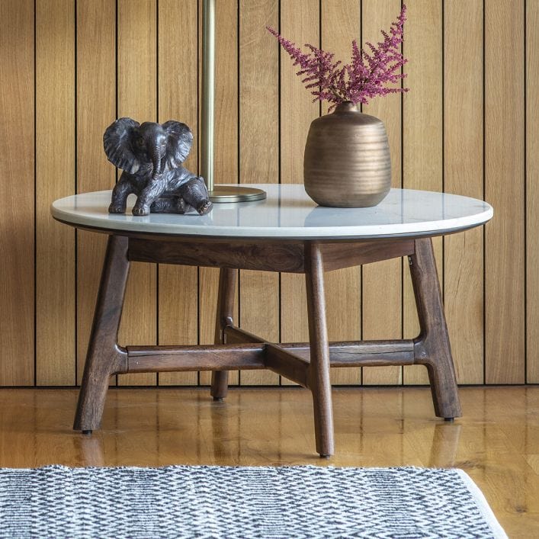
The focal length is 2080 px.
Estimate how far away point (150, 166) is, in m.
3.714
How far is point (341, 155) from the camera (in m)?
3.729
